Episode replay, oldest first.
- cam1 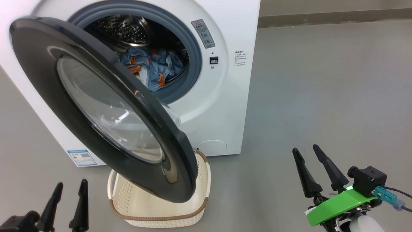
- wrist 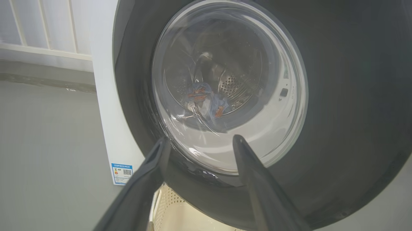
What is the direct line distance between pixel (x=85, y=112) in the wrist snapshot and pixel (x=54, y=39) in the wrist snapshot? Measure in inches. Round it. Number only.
19
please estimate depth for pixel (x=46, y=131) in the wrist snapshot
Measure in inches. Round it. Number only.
29
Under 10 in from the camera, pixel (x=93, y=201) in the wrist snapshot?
No.
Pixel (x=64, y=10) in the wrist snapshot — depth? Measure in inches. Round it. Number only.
32
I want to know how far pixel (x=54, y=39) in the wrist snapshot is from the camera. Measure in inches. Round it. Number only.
35
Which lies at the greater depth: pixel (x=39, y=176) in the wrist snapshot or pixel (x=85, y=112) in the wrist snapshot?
pixel (x=85, y=112) in the wrist snapshot
